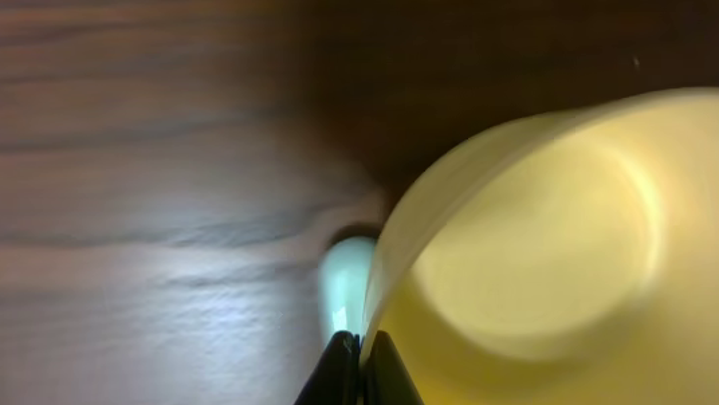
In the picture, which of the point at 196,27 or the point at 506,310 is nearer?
the point at 196,27

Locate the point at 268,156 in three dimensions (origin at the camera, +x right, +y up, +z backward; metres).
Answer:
(-0.027, 0.014, -0.129)

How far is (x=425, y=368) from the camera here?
5.35 inches

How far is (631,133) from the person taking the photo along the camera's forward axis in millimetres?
124

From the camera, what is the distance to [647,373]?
0.135m

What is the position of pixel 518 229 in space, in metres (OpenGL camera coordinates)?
(0.050, -0.009, -0.136)

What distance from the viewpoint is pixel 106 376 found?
0.487 ft

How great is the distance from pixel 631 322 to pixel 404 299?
7.6cm

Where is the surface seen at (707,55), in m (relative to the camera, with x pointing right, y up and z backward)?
(0.105, 0.044, -0.132)

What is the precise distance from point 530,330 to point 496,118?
0.071m

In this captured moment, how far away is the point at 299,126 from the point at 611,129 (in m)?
0.090

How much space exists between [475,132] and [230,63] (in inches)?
2.91

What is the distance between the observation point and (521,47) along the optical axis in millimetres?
125

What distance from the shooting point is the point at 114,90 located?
11.8 centimetres

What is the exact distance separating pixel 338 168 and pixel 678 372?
12.0cm

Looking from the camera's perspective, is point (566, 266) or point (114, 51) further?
point (566, 266)

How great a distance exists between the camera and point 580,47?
0.127m

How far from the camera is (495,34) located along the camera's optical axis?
12.4 centimetres

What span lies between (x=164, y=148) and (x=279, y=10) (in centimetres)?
5.1

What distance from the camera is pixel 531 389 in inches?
5.58
